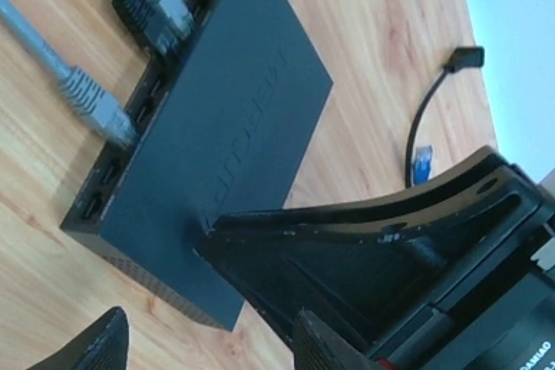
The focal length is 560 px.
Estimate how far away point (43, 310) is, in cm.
22.2
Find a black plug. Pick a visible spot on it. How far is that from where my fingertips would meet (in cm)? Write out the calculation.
Where the fingertips would meet: at (209, 328), depth ~ 14.9 cm
Black plug: at (466, 56), depth ~ 50.7 cm
Forward = object depth - fingertip depth = 50.7 - 14.9 = 35.8 cm
Right of the fingertips ~ 23.3 cm
Down from the fingertips ~ -19.8 cm
Distance = sqrt(forward**2 + right**2 + down**2) = sqrt(35.8**2 + 23.3**2 + (-19.8)**2) = 47.1 cm
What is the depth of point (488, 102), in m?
0.63
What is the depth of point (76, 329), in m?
0.24
